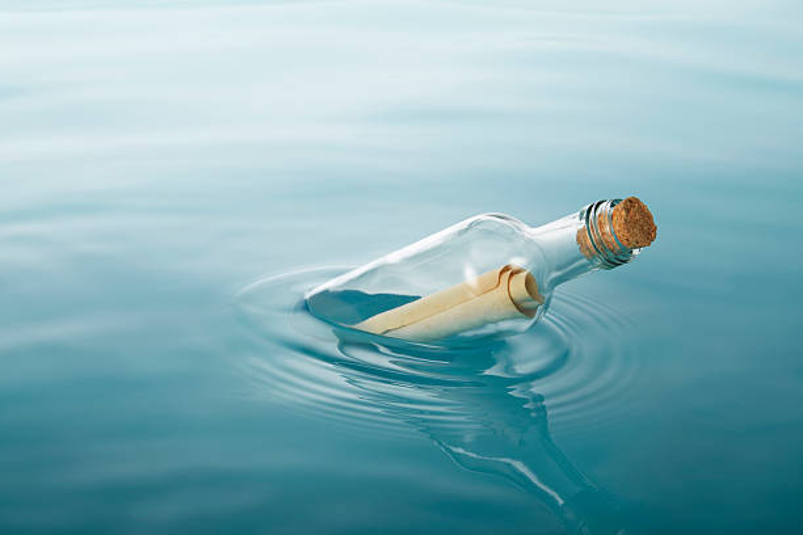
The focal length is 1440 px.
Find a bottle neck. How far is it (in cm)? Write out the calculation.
Location: (581, 244)
Endpoints: (545, 258), (613, 230)
Apparent size = sqrt((613 - 545)**2 + (258 - 230)**2) = 74 px
Actual size ~ 4.1 cm
Distance from the camera = focal length * actual size / apparent size = 1440 * 4.1 / 74 = 79.8 cm
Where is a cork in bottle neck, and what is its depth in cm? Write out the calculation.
Location: (614, 231)
Endpoints: (580, 248), (651, 214)
Apparent size = sqrt((651 - 580)**2 + (248 - 214)**2) = 79 px
Actual size ~ 4.2 cm
Distance from the camera = focal length * actual size / apparent size = 1440 * 4.2 / 79 = 76.6 cm
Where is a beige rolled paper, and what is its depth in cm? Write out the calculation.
Location: (461, 307)
Endpoints: (356, 328), (537, 287)
Apparent size = sqrt((537 - 356)**2 + (328 - 287)**2) = 186 px
Actual size ~ 10.5 cm
Distance from the camera = focal length * actual size / apparent size = 1440 * 10.5 / 186 = 81.3 cm
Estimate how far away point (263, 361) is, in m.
0.84
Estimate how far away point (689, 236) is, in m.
1.08
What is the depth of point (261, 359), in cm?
84.1
